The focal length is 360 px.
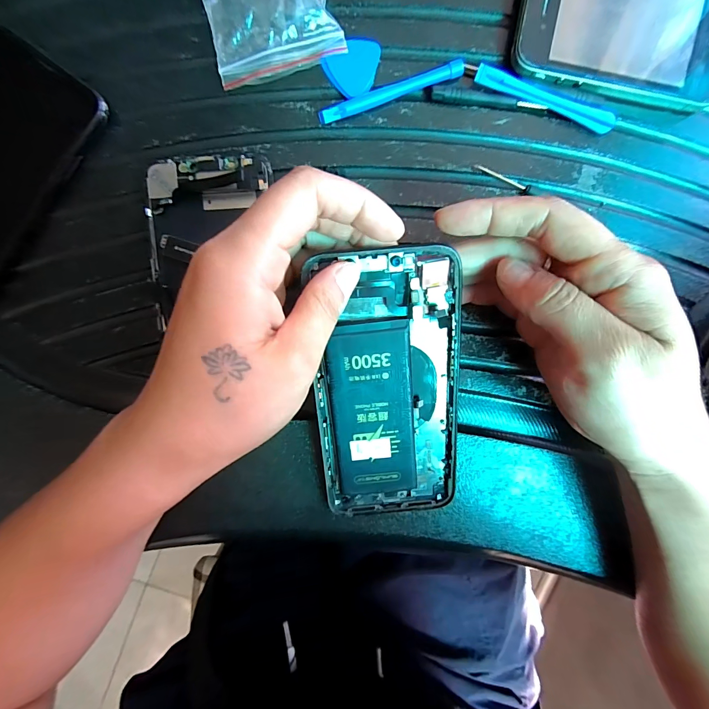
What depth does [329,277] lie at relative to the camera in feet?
0.51

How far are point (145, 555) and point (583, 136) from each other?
1139mm

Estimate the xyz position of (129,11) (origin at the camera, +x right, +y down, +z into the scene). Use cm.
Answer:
(-12.3, -18.7, 19.5)

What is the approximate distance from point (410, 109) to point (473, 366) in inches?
6.05

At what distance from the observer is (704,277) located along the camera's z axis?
0.703ft

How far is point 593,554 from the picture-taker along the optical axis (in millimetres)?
228

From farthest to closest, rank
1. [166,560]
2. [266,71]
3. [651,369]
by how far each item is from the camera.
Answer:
[166,560], [266,71], [651,369]

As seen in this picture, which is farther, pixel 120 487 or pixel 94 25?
pixel 94 25

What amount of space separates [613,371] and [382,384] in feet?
0.32

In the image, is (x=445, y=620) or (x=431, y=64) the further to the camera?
(x=445, y=620)

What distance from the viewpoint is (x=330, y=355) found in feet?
0.60

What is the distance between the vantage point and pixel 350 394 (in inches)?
7.44

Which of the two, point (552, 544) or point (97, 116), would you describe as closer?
point (97, 116)

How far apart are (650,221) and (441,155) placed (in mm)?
131

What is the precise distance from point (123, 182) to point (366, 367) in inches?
6.79

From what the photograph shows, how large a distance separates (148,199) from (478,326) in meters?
0.20

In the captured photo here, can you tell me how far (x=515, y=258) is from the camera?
0.543 feet

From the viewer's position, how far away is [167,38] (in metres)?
0.20

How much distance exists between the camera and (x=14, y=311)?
21.0cm

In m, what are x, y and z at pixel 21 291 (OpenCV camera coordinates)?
(-0.195, -0.037, 0.209)

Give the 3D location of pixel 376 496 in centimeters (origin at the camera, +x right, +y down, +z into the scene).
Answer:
(1.4, 8.7, 21.8)

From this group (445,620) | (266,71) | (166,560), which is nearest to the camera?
(266,71)

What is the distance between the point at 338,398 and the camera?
19.0 centimetres
